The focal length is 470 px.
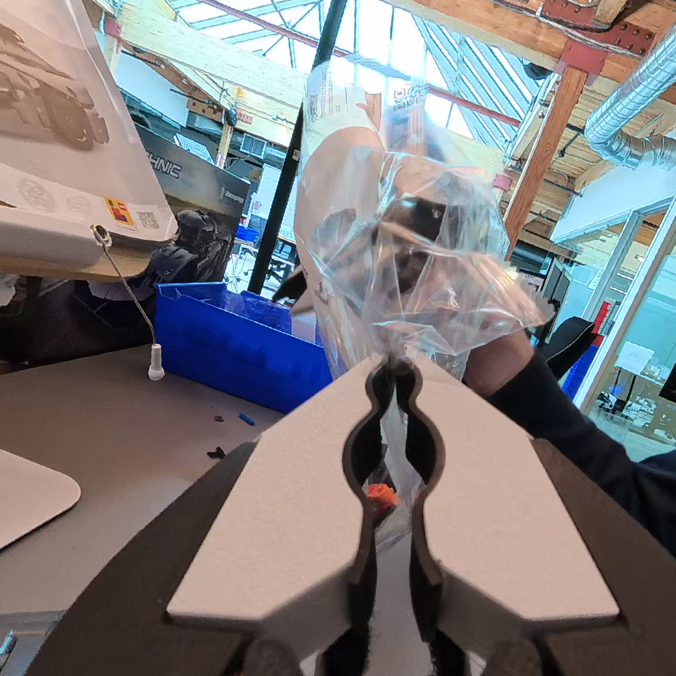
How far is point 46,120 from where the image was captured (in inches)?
12.28

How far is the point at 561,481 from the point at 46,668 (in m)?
0.080

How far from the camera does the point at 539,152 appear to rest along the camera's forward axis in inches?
156.19

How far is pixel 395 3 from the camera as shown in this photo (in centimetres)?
423.7

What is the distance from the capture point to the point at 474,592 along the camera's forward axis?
6.0cm

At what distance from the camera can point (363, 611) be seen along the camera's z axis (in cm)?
7.2

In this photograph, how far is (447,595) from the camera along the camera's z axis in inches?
2.48

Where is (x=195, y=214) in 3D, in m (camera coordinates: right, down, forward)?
(-0.187, -0.161, 0.713)

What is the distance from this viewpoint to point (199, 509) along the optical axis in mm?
80

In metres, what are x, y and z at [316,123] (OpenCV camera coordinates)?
(-0.004, -0.065, 0.161)

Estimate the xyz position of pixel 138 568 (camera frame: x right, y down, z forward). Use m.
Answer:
(-0.029, 0.035, 0.070)

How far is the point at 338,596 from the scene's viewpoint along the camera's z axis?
2.55 inches

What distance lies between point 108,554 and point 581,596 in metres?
0.306

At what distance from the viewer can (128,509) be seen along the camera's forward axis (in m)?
0.338
